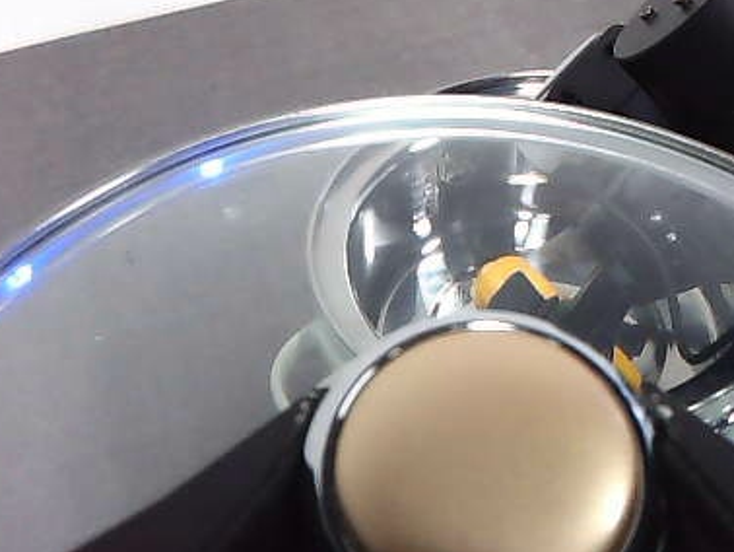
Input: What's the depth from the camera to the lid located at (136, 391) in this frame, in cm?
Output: 18.9cm
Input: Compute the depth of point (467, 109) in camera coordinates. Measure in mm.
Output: 180mm
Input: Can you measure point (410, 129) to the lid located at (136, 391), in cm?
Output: 7.7cm
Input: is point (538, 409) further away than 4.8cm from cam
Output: yes
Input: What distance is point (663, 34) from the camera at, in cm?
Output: 30.0cm
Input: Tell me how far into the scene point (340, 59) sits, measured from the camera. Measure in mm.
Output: 756mm
